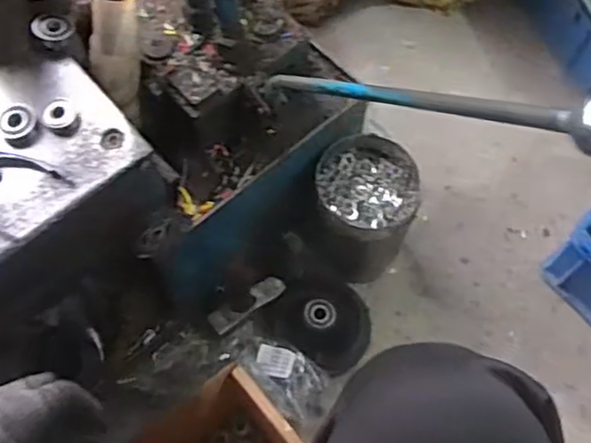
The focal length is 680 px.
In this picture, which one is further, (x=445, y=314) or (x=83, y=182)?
(x=445, y=314)

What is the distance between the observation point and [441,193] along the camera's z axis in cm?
106.2

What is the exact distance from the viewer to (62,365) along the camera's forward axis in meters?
0.872

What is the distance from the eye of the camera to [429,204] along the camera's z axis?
1057 millimetres

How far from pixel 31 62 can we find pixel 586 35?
32.61 inches

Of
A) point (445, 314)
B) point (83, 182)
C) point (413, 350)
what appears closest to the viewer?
point (413, 350)

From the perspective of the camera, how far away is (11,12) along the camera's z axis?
1.895ft

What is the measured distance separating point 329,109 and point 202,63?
0.565ft

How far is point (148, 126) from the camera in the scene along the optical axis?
2.400 ft

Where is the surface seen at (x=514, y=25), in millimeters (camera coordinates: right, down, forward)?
(380, -345, 1238)

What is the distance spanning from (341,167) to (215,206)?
17.8cm

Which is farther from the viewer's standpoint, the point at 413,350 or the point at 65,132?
the point at 65,132

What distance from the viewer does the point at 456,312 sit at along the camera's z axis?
0.995 meters

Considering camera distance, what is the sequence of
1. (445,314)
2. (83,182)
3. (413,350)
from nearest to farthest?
1. (413,350)
2. (83,182)
3. (445,314)

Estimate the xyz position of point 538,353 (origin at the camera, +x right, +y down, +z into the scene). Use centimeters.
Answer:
(33.0, 18.1, 96.4)

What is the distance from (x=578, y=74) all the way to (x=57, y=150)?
859 mm

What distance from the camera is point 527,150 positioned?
3.551ft

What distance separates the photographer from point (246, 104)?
28.68 inches

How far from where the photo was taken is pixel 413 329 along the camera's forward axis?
3.153 feet

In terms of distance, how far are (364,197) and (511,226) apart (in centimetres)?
32.3

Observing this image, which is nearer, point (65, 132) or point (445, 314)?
point (65, 132)

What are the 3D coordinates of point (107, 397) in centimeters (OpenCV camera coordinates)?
(-25.1, 23.4, 89.1)
